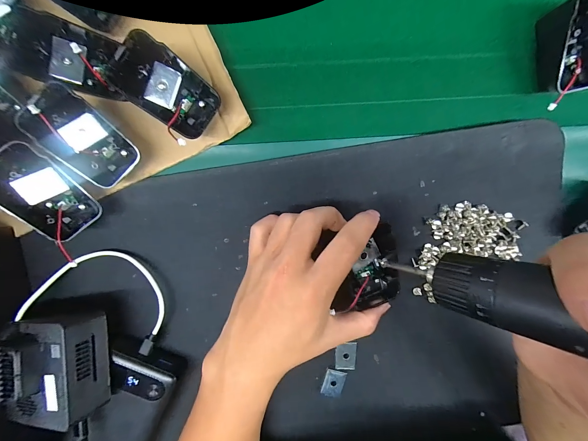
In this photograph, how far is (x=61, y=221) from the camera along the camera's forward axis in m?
0.20

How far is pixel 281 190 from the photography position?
0.22m

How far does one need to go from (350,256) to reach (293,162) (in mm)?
97

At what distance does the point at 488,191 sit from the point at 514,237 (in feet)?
0.16

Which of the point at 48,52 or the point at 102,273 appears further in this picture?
the point at 102,273

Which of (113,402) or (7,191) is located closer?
(7,191)

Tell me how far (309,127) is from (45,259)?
0.29 metres

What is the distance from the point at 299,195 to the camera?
22.1cm

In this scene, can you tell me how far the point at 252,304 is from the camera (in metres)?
0.18

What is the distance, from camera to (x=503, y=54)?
0.23 metres

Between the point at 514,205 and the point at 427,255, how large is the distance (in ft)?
0.30

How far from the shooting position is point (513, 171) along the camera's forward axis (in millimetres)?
222

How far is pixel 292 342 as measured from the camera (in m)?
0.17

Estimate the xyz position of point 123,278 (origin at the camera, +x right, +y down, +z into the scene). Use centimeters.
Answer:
(-15.6, 5.3, 22.9)

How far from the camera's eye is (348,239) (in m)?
0.17

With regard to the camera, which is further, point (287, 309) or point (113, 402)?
point (113, 402)

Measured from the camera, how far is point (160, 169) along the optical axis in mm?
217

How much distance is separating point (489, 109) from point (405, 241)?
15.6cm

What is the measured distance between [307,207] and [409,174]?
94 millimetres

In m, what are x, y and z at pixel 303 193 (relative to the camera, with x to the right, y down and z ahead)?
(0.008, -0.024, 0.221)

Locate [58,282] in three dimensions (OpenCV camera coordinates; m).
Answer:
(-0.206, 0.055, 0.220)
